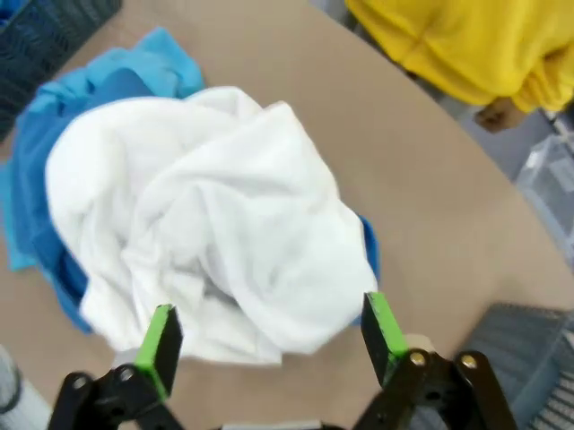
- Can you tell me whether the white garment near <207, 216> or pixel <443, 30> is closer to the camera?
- the white garment near <207, 216>
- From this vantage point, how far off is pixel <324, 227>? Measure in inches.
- 9.0 inches
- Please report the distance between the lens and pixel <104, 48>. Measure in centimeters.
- 31.6 centimeters
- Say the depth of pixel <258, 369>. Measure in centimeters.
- 29.9 centimeters
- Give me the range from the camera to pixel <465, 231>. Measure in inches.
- 12.5 inches
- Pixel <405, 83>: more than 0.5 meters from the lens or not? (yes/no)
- no
